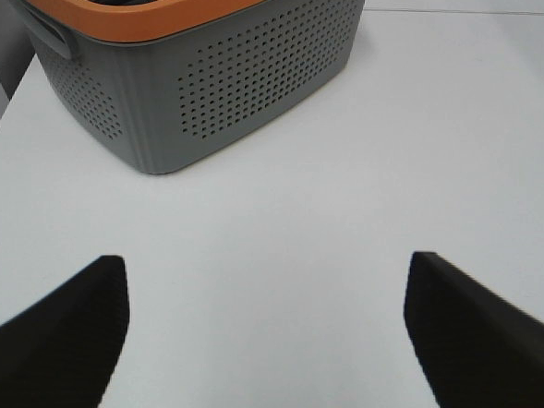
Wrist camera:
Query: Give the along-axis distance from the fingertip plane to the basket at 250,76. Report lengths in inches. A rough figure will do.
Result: 14
